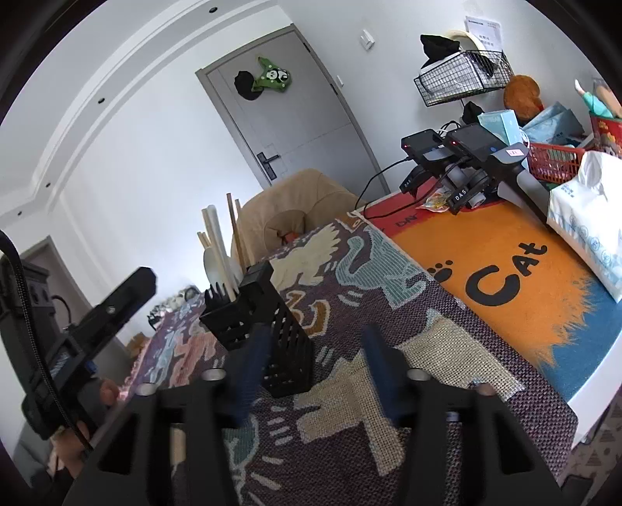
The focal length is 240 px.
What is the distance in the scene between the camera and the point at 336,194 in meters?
0.70

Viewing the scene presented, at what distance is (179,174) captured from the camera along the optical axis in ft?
5.14

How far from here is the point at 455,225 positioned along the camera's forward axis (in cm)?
33.4

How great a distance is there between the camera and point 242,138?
1.53 metres

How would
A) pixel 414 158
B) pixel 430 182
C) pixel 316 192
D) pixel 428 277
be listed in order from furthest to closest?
pixel 316 192, pixel 430 182, pixel 414 158, pixel 428 277

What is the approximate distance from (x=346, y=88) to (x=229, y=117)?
0.87 m

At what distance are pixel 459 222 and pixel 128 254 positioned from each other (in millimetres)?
2453

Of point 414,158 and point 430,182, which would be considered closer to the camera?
point 414,158

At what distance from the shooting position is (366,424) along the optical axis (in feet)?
0.51

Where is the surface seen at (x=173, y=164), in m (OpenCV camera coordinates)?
(-1.117, -0.819, 1.522)

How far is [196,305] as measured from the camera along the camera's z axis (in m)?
0.62

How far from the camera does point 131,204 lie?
1589 mm

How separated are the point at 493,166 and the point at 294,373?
0.34 m

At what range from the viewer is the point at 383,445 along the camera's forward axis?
0.14m

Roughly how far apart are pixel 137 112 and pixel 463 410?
2.38 metres

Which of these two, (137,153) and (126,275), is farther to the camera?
(126,275)

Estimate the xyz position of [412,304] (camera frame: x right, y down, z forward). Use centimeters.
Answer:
(10.6, 3.9, 24.3)
